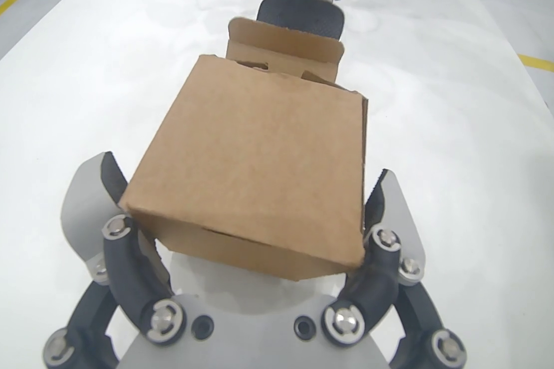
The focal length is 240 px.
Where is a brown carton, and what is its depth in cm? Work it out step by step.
Location: (250, 174)
Opposite edges: (167, 115), (363, 202)
Span in the image = sqrt((363 - 167)^2 + (202 - 115)^2) = 214 px
Real span ≈ 8.3 cm
Depth = focal length * real span / span in the image = 240 * 8.3 / 214 = 9.3 cm
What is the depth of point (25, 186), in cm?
16.3
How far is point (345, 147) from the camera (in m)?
0.097
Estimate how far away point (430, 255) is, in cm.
15.7
